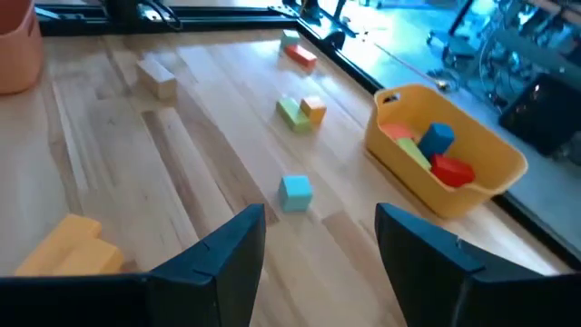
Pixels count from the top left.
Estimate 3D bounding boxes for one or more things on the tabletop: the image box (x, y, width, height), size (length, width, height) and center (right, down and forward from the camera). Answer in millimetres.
- light blue cube: [279, 175, 33, 38]; [32, 30, 30]; [4, 36, 342] mm

